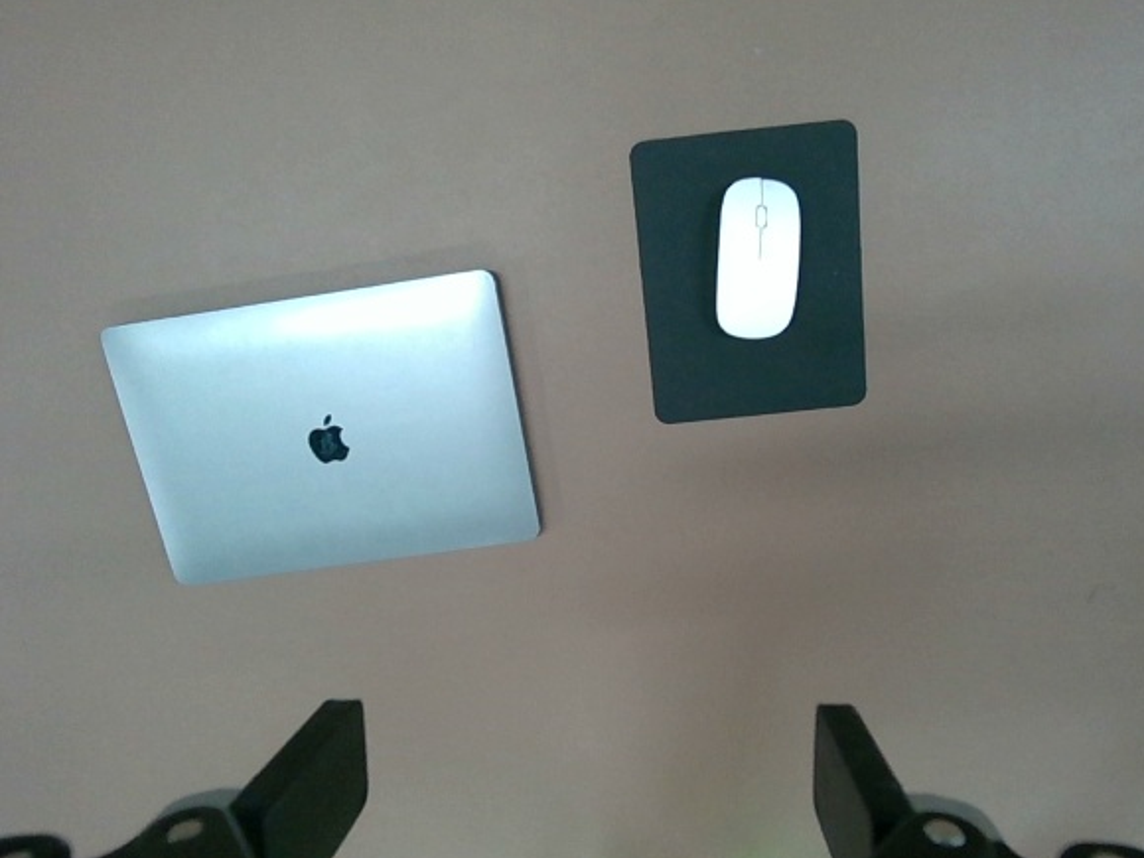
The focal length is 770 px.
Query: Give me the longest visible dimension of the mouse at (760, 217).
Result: Approximately 11.3 cm
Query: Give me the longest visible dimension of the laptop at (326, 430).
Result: Approximately 30.8 cm
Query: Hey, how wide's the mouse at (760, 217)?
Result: Approximately 5.7 cm
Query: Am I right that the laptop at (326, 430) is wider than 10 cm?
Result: Yes
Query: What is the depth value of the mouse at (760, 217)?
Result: Approximately 53.6 cm
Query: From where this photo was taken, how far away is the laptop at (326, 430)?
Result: Approximately 59.4 cm
